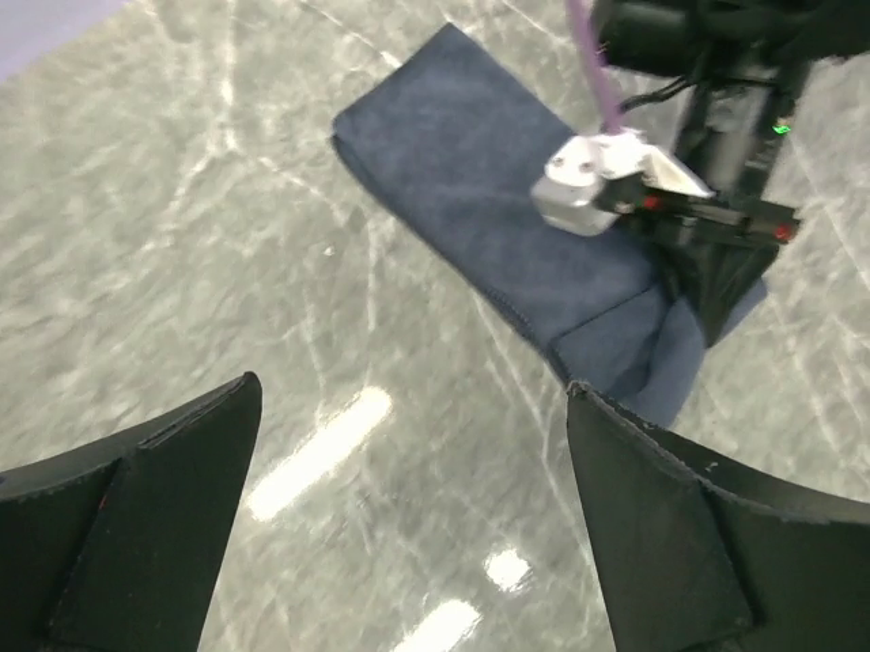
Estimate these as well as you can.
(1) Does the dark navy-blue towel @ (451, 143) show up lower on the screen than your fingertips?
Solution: No
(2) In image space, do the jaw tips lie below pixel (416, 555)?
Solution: No
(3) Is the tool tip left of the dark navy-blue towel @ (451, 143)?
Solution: Yes
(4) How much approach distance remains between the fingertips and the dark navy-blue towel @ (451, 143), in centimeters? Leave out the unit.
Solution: 29.2
